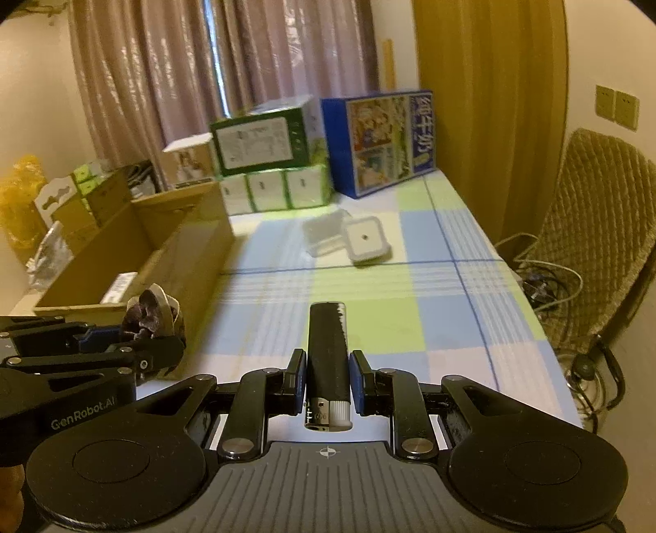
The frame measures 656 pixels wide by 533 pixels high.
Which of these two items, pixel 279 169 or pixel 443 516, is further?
pixel 279 169

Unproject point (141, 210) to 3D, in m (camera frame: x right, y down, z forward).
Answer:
(-0.386, -0.154, 0.545)

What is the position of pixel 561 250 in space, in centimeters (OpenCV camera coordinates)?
(70.3, -10.0, 72.1)

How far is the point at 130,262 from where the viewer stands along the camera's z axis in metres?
0.531

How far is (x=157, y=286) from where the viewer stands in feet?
0.565

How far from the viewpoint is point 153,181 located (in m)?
1.576

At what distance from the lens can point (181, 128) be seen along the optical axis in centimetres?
147.4

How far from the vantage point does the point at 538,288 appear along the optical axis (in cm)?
78.5

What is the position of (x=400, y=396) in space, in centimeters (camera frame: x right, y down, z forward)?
(2.1, 3.1, 8.0)

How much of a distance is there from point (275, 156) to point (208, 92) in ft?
3.968

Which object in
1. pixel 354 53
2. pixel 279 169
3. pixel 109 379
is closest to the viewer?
pixel 109 379

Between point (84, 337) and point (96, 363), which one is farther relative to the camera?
point (84, 337)

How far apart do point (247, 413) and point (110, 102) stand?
2205 mm

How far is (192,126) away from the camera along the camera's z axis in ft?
4.883

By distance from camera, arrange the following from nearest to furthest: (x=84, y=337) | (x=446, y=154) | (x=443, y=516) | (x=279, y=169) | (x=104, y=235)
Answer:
1. (x=443, y=516)
2. (x=84, y=337)
3. (x=104, y=235)
4. (x=279, y=169)
5. (x=446, y=154)

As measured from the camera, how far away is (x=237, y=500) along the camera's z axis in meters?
0.041

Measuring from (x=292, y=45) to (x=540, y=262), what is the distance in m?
1.451

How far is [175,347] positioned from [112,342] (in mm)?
44

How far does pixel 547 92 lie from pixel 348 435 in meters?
1.027

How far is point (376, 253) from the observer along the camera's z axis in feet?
1.545

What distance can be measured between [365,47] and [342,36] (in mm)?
130

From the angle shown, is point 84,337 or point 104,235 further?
point 104,235

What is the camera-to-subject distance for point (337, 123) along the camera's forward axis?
1.908 ft
